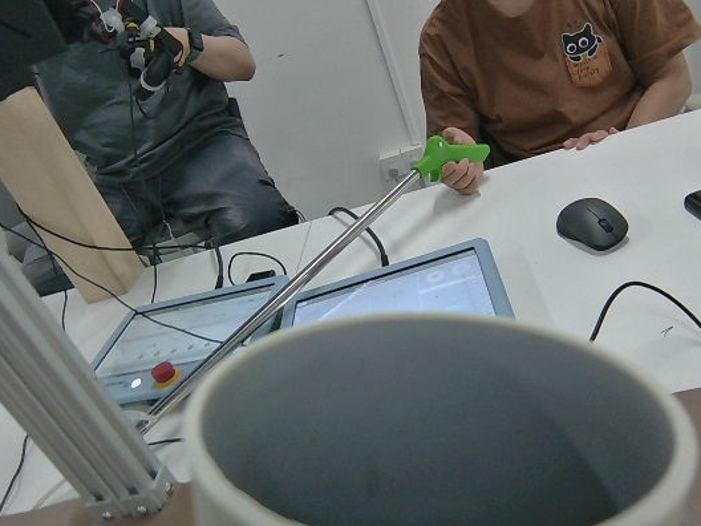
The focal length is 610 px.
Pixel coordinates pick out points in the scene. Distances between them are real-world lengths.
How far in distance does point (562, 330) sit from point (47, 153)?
0.90 meters

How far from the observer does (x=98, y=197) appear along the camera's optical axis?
117.9 cm

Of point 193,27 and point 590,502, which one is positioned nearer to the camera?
point 590,502

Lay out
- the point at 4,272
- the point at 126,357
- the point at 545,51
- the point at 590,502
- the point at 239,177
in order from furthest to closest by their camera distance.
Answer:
the point at 239,177
the point at 545,51
the point at 126,357
the point at 4,272
the point at 590,502

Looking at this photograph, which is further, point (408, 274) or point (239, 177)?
point (239, 177)

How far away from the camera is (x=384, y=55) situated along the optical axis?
2181 millimetres

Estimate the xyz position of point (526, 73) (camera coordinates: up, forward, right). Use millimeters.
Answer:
(377, 1214, 350)

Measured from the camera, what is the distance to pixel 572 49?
3.867ft

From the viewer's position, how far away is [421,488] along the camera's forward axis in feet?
0.49

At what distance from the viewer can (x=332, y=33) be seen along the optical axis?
215.2 cm

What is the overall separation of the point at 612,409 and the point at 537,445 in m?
0.02

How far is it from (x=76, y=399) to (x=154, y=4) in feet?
3.92

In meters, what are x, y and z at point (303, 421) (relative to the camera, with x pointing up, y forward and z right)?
(-0.037, 0.143, -0.011)

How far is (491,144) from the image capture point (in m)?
1.34

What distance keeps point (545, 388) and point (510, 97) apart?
1.19 m

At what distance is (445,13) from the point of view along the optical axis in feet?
4.12

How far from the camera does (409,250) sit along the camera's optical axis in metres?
0.94

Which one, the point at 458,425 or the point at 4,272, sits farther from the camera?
the point at 4,272

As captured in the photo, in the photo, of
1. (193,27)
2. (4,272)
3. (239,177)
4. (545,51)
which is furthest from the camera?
(193,27)

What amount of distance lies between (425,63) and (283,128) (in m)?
1.11

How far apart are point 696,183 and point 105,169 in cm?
123.3

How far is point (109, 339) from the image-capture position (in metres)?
0.97

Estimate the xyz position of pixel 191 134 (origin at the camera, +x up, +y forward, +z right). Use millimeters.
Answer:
(301, 1449, -372)
